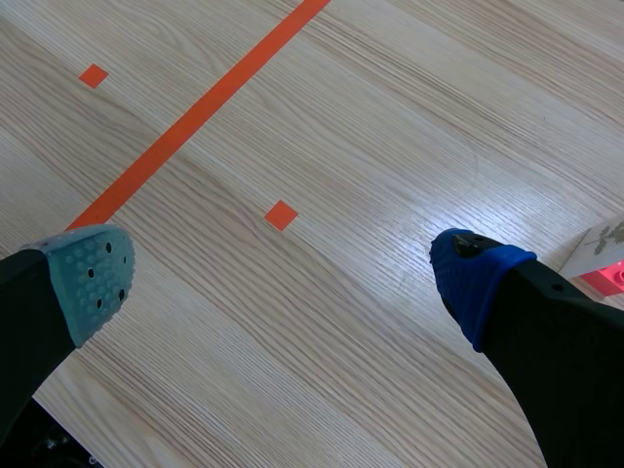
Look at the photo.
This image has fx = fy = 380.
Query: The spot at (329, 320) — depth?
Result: Looks like 28.2 cm.
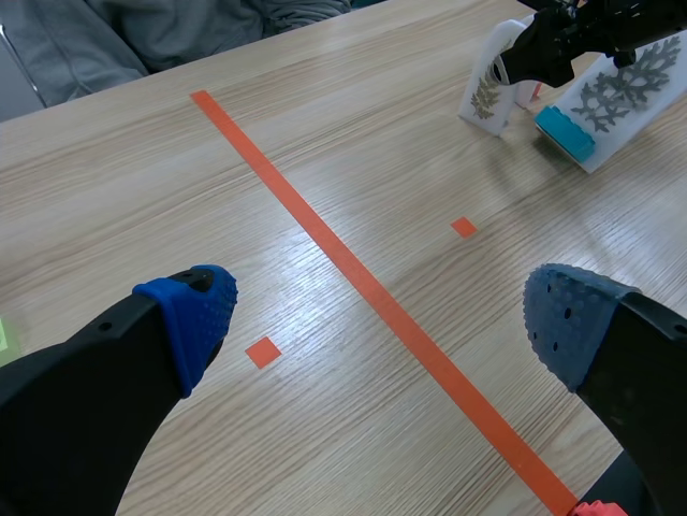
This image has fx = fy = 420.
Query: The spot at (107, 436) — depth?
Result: Looks like 7.5 cm.
